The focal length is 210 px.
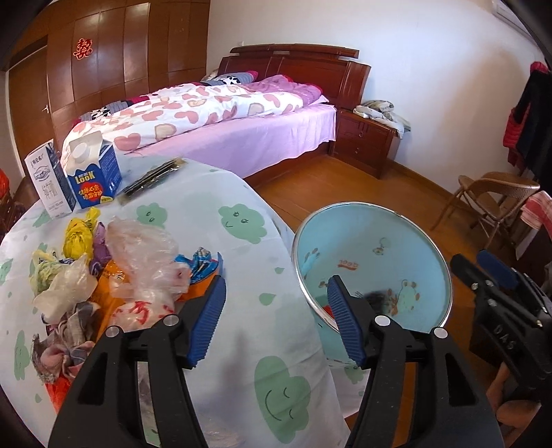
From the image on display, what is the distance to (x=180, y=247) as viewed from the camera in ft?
0.665

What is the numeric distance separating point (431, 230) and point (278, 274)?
1494 millimetres

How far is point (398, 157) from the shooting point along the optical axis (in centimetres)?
176.5

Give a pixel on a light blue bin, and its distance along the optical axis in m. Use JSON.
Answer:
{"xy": [372, 262], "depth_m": 0.351}

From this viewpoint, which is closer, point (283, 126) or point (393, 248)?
point (393, 248)

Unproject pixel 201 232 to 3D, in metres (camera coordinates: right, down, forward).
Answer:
(-0.079, 0.006, 0.218)

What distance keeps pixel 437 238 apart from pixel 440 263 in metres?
1.258

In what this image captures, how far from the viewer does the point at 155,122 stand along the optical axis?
771 millimetres

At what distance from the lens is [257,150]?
118.2 cm

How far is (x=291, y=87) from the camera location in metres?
1.499

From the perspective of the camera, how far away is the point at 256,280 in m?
0.179

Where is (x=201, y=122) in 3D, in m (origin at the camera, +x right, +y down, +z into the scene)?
(-0.371, -0.520, 0.926)

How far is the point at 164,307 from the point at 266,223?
14.6 cm

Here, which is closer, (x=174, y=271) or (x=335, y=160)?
(x=174, y=271)

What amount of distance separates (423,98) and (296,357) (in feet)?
6.936

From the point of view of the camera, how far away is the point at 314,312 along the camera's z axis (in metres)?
0.173

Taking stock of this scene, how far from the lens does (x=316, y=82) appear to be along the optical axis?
164.8cm

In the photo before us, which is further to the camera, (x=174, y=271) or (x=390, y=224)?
(x=390, y=224)

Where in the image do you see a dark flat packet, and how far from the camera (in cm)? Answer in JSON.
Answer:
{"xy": [151, 179], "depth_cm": 27.6}
